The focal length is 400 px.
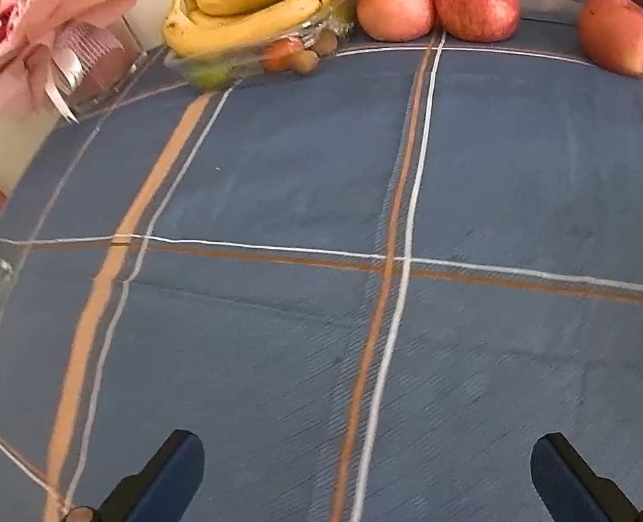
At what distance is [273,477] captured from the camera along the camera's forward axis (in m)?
0.174

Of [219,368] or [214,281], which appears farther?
[214,281]

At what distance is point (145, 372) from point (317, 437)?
12.5cm

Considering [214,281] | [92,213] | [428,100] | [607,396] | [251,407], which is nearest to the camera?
[607,396]

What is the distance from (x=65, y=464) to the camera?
215 mm

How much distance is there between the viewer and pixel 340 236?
23.4 cm

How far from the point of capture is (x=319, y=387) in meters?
0.191

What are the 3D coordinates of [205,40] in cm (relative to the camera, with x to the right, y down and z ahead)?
(-11.5, -21.3, 32.5)

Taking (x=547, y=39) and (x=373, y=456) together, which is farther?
(x=547, y=39)

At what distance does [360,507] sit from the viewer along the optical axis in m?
0.154

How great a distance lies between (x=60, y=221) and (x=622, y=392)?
501 millimetres

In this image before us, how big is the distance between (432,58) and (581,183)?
17.0 cm

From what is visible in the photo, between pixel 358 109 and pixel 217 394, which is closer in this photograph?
pixel 217 394

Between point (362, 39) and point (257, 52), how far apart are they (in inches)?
4.06

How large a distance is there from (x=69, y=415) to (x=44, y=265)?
0.182 m

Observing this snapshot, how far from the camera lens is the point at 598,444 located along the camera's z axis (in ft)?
0.438

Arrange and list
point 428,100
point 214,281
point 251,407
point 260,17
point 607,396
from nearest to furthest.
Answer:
1. point 607,396
2. point 251,407
3. point 214,281
4. point 428,100
5. point 260,17

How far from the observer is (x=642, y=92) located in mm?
220

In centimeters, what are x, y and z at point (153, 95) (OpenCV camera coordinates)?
(-21.5, -21.3, 43.7)

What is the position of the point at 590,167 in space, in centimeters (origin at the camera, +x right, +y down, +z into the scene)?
(16.6, -6.6, 20.3)

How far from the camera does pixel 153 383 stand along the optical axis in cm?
22.4

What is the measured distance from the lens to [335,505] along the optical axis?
15.8 centimetres

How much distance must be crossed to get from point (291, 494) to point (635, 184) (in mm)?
271
